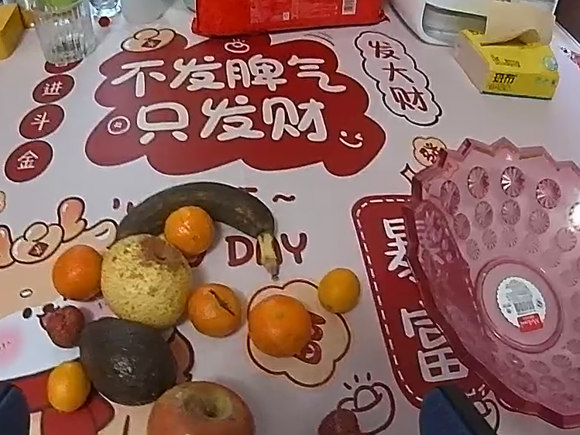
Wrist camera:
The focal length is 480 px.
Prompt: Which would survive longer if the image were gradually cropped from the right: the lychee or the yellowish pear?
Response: the yellowish pear

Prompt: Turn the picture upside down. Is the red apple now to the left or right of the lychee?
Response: right

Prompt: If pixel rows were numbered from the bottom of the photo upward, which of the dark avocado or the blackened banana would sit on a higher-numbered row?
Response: the blackened banana

